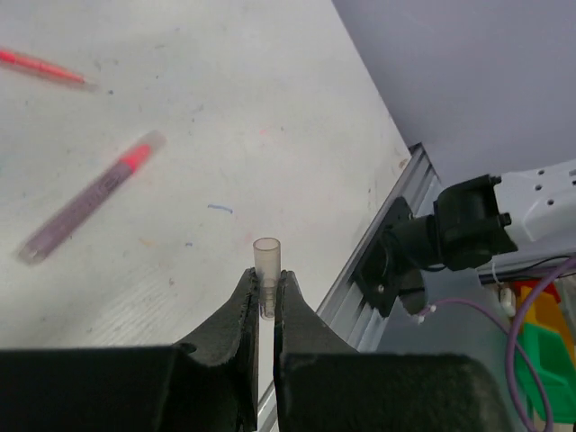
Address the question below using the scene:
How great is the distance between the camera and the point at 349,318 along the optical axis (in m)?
0.368

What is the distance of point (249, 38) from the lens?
0.383 m

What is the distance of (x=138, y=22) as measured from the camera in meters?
0.280

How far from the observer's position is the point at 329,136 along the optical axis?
0.447m

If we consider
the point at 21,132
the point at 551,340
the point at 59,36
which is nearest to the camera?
the point at 21,132

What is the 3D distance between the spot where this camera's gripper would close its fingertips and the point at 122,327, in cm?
12.1

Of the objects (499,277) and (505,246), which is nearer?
(505,246)

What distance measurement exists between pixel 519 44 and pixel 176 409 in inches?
26.07

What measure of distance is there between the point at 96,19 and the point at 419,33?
1.658ft

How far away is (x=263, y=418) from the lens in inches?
10.17

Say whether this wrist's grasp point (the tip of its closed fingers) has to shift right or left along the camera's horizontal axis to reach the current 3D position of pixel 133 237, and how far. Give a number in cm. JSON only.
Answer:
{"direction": "left", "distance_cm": 9.7}

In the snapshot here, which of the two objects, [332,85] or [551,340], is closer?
[332,85]

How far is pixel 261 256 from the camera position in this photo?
130 millimetres

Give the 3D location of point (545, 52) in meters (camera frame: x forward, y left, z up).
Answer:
(0.515, -0.374, 0.247)

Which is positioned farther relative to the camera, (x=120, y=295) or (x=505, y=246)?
(x=505, y=246)

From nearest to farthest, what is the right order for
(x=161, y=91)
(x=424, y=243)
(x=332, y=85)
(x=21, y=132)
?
(x=21, y=132), (x=161, y=91), (x=424, y=243), (x=332, y=85)

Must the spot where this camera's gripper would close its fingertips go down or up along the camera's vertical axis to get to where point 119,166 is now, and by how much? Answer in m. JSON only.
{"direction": "up", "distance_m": 0.060}

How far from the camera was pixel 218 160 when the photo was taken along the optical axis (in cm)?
30.1

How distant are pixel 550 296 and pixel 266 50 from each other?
0.873m

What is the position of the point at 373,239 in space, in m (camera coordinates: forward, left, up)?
(0.440, -0.099, -0.026)

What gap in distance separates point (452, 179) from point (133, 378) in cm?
72.8

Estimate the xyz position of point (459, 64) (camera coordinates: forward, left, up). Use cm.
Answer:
(57.4, -27.3, 25.5)

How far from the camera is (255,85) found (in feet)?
1.204

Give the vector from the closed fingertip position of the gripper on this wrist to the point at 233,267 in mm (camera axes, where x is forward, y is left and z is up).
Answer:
(134, 40, -15)

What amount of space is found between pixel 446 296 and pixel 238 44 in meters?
0.480

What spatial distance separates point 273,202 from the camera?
33.7cm
